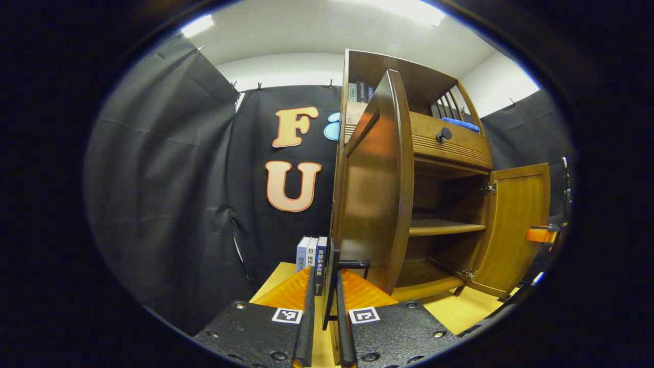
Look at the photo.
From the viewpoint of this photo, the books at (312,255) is 54.8 centimetres away.
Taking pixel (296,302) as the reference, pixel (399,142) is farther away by 4.5 centimetres.
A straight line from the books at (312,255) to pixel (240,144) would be 83.0 centimetres long.
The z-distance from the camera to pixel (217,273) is 64.7 centimetres.
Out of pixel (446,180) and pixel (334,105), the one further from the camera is pixel (334,105).
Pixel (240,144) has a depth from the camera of 89.1 centimetres.
